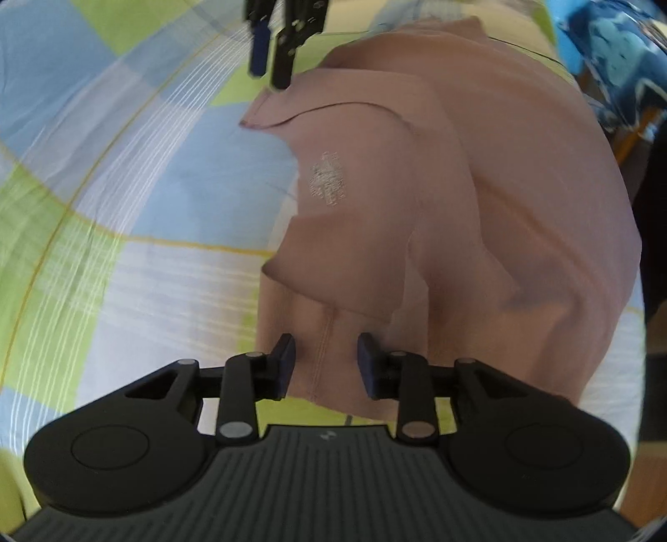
From the viewpoint of this shot, is pixel 164,488 under 2 centimeters away? No
From the viewpoint of this shot, is pixel 271,219 under 10 centimeters away? No
From the viewpoint of this shot, is pixel 123,51 under 60 centimeters away? Yes
From the viewpoint of this shot, is pixel 164,115 under 20 centimeters away? No
From the viewpoint of this shot, is pixel 230,48 under 70 centimeters away? Yes
